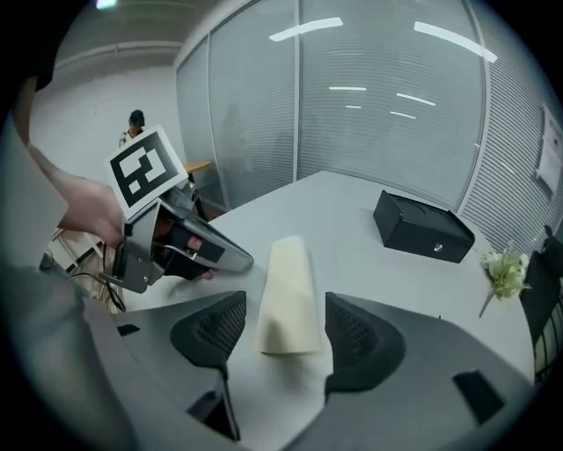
From the viewpoint of this photo, pixel 391,131 is 521 mm away.
Along the camera's viewing axis, pixel 390,154 is 584 mm out.
Between pixel 321,325 and pixel 315,130, the one lying at greater depth is pixel 315,130.
Of pixel 192,252 and pixel 379,248, the one farther from the camera is pixel 379,248.
